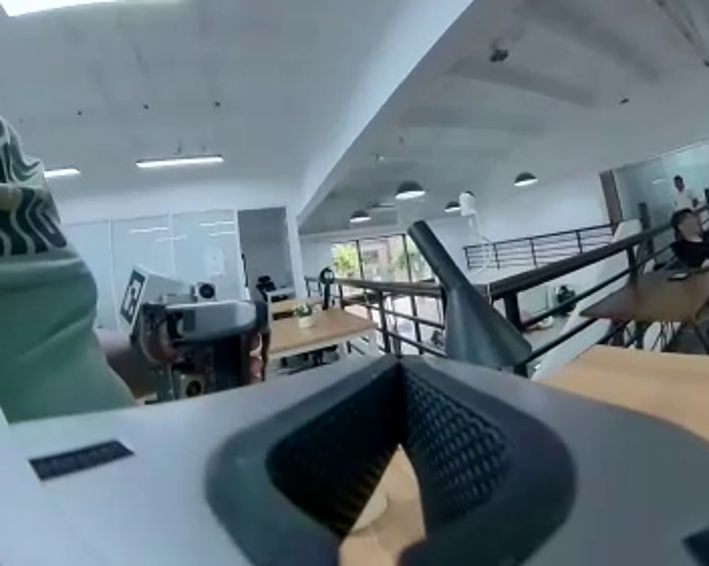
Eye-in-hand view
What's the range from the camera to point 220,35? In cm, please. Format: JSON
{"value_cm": 251.1}

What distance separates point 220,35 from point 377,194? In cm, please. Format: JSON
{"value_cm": 499.9}

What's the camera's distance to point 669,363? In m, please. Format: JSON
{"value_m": 0.606}

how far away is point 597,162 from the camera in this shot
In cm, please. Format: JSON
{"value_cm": 495.9}

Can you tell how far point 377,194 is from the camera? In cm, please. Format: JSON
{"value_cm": 703.1}

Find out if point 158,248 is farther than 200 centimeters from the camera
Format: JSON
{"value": true}

